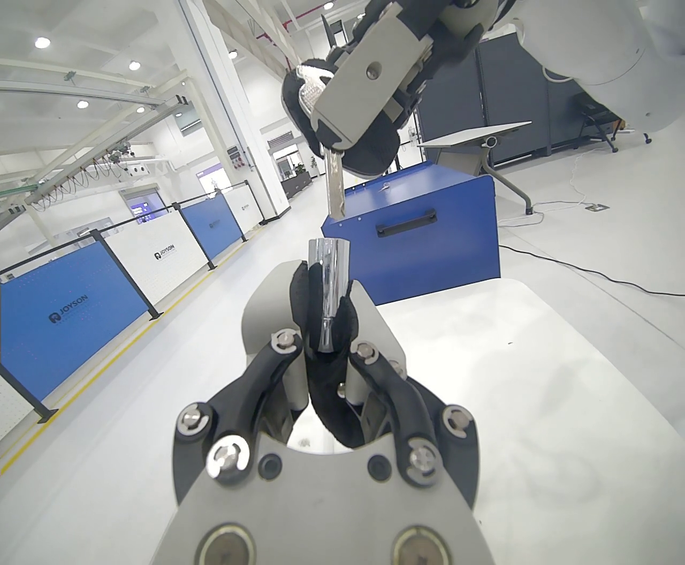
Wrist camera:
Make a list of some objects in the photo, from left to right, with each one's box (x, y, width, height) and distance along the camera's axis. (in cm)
1. white barrier panel: [106, 211, 101, 93]; 344.6 cm
2. blue barrier panel: [182, 195, 60, 63]; 466.3 cm
3. white barrier panel: [224, 185, 40, 49]; 571.7 cm
4. dark gray cabinet: [281, 172, 31, 28]; 800.1 cm
5. blue metal toolbox: [322, 162, 178, 143]; 61.2 cm
6. white folding table: [379, 279, 306, 286]; 24.2 cm
7. dark gray cabinet: [418, 34, 164, 130]; 292.4 cm
8. white folding table: [419, 121, 114, 94]; 185.0 cm
9. black office chair: [573, 91, 79, 62]; 279.8 cm

